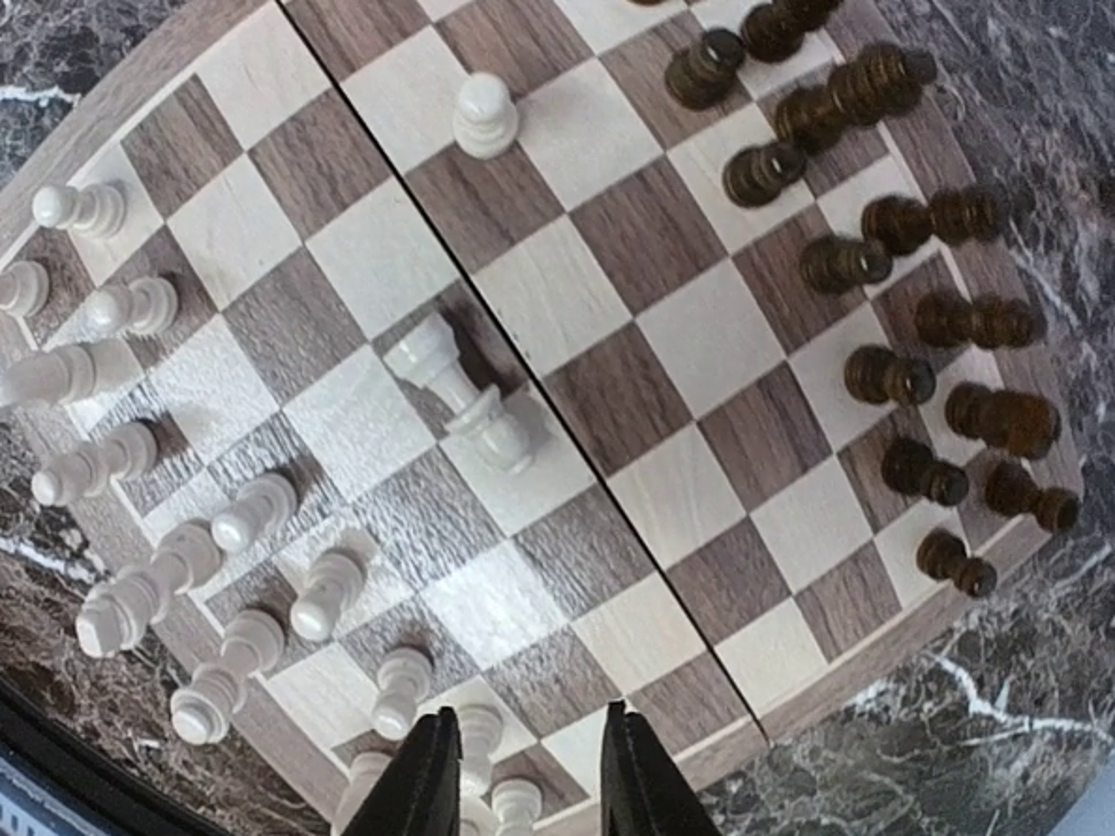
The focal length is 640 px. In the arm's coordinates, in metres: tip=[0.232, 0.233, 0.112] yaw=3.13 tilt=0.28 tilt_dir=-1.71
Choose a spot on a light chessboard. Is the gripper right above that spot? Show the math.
Light chessboard: pixel (699, 555)
Where the gripper would land: (521, 565)
Error right in the image ≈ 0.048 m
Error up in the image ≈ 0.002 m
Image right, in the arm's axes = (cos(yaw), sin(yaw)) = (cos(3.13), sin(3.13)) = (-1.000, 0.012)
Image up, in the arm's axes = (-sin(yaw), cos(yaw)) = (-0.012, -1.000)
Move = error right × image right + error up × image up = 0.048 × (-1.000, 0.012) + 0.002 × (-0.012, -1.000) = (-0.048, -0.001) m
Goal = tip + move = (0.232, 0.233) + (-0.048, -0.001) = (0.184, 0.232) m
Distance to move = √((-0.048)² + (-0.001)²) = 0.048 m
Lined up (within 0.02 m)? 0.048 ≥ 0.02, so no
